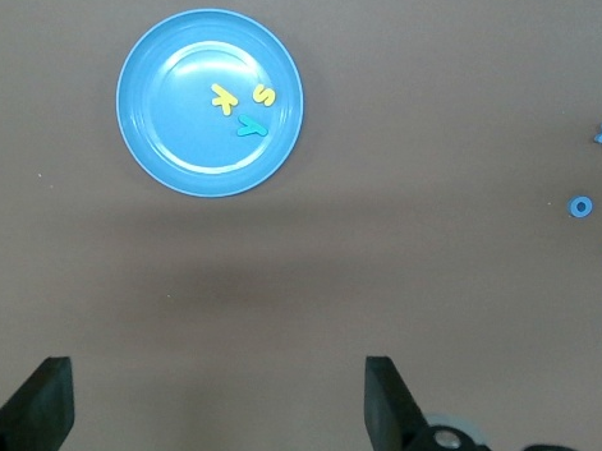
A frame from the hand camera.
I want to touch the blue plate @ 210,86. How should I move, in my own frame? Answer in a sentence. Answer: To land the fingertips on the blue plate @ 210,86, translate the gripper 3.5 cm left, 13.1 cm up and 38.5 cm forward.
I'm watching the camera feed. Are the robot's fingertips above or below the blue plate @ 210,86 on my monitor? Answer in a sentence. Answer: The robot's fingertips appear below the blue plate @ 210,86 in the 2D image.
